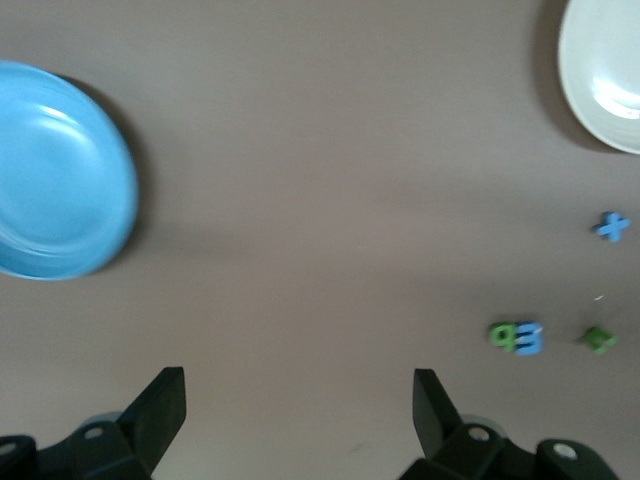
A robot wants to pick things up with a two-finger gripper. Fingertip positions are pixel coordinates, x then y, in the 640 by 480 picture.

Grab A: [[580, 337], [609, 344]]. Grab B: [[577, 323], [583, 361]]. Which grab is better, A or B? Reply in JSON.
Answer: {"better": "A", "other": "slips"}

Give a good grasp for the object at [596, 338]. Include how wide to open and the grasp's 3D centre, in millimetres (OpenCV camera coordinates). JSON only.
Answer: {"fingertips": [[591, 318], [600, 355]], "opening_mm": 49, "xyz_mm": [299, 102, 421]}

